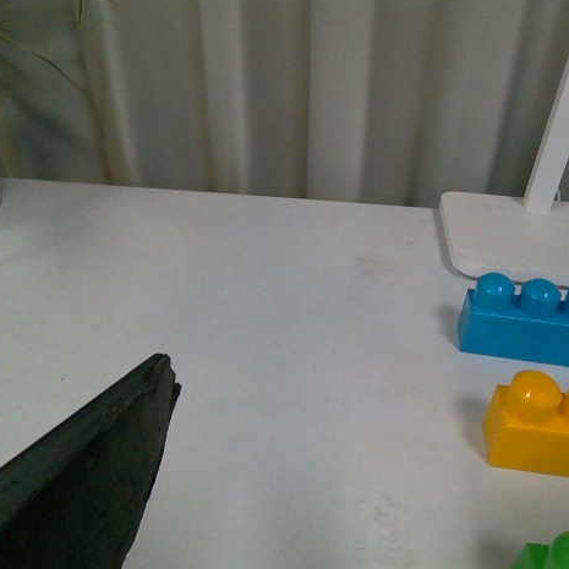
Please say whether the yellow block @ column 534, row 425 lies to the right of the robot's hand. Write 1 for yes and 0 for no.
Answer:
1
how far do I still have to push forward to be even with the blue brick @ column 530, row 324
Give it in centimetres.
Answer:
20 centimetres
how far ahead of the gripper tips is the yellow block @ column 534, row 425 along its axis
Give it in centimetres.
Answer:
11 centimetres
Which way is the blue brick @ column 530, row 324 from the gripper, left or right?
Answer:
right
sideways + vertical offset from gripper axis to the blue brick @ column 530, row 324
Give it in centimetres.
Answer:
right: 14 centimetres, down: 13 centimetres
